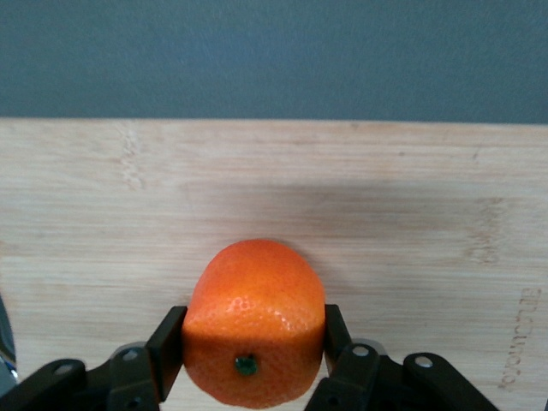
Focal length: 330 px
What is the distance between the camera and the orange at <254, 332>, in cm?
Approx. 12.5 centimeters
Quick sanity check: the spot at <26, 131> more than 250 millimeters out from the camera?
No
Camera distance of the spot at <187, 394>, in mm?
Approx. 207 millimeters
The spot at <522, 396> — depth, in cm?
Approx. 19.9 centimeters
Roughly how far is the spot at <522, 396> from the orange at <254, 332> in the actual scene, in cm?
Approx. 18.5 centimeters
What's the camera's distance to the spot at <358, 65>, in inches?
Approx. 6.4 inches
